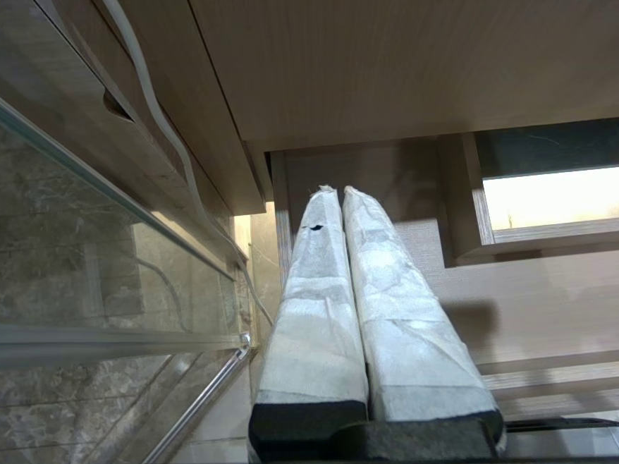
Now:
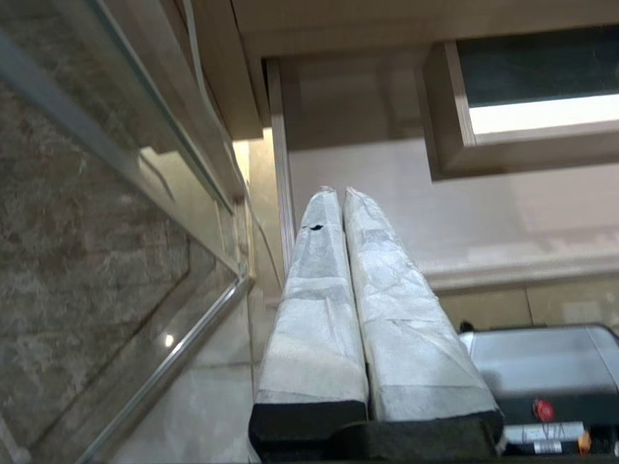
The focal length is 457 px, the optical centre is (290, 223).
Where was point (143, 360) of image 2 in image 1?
[142, 435]
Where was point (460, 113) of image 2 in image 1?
[482, 207]
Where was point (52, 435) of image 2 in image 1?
out of view
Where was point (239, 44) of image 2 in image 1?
[243, 149]
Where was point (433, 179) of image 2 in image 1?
[447, 263]
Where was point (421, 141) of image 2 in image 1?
[433, 224]
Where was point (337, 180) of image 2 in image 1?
hidden
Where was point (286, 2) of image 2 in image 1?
[296, 117]
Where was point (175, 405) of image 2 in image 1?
out of view
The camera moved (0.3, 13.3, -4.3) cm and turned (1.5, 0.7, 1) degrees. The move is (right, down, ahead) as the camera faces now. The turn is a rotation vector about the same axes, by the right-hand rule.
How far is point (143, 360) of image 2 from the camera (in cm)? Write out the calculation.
Match in image 1: (142, 435)
Lens distortion: small
Without the rotation = (142, 435) rotated by (-1.5, -0.7, -1) degrees = (138, 453)
Disparity in y = 453 - 360 = 93 px
Pixels from centre = 453 - 223 = 230 px
Depth = (focal length * move down - pixels from centre * move ahead) / disparity = (457 * 13.3 - 230 * (-4.3)) / 93 = (6078.1 - (-989)) / 93 = 7067.1 / 93 = 76.0 cm
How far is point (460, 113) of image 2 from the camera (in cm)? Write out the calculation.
Match in image 1: (482, 207)
Lens distortion: small
Without the rotation = (482, 207) rotated by (-1.5, -0.7, -1) degrees = (475, 216)
Disparity in y = 216 - 113 = 103 px
Pixels from centre = 216 - 223 = -7 px
Depth = (focal length * move down - pixels from centre * move ahead) / disparity = (457 * 13.3 - (-7) * (-4.3)) / 103 = (6078.1 - 30.1) / 103 = 6048 / 103 = 58.7 cm
